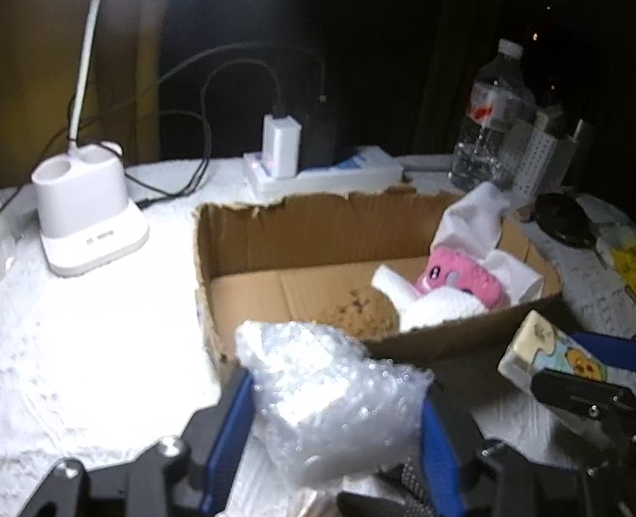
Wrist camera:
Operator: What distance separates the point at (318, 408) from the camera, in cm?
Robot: 9.6 cm
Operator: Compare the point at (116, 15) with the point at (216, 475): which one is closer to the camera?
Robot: The point at (216, 475)
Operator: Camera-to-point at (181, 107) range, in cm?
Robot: 50.9 cm
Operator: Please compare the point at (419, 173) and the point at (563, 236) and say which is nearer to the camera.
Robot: The point at (563, 236)
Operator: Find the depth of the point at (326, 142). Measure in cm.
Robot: 39.3 cm
